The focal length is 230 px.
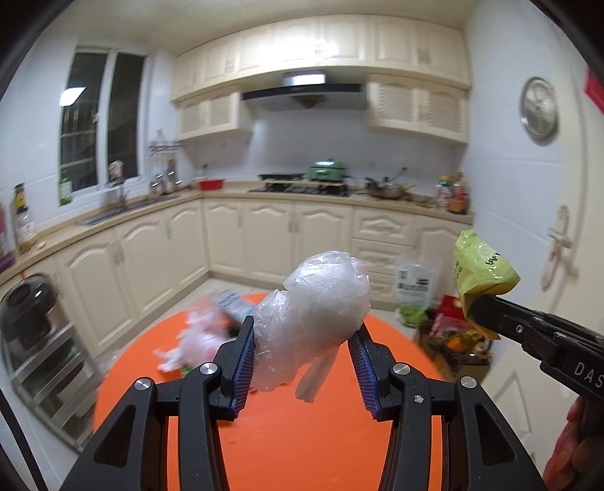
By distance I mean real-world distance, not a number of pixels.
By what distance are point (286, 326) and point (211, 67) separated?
8.216 feet

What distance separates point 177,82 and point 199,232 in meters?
1.66

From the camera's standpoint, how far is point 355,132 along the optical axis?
184.3 centimetres

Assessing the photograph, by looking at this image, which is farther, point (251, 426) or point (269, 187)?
point (269, 187)

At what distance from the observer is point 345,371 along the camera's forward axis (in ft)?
1.24

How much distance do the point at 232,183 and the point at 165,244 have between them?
926 mm

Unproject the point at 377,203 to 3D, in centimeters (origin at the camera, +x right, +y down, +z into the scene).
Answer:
(50.0, -39.8, 151.8)

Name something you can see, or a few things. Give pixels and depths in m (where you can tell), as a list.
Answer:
- crumpled clear plastic bag [317,302]
- metal rack [43,354]
- round orange table [302,434]: 0.269 m

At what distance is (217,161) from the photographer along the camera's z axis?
2.30 metres

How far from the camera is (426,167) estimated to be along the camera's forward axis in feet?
5.78

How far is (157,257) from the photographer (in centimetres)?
148.5

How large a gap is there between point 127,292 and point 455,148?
9.013 ft

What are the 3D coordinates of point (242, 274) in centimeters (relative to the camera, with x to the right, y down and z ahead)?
(-52.9, 10.0, 205.7)

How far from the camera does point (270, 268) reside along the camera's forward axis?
1953mm

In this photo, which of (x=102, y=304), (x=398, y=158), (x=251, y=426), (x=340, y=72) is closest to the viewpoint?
(x=251, y=426)

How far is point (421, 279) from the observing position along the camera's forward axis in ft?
4.91

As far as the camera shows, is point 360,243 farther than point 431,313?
Yes

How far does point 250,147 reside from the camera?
84.79 inches
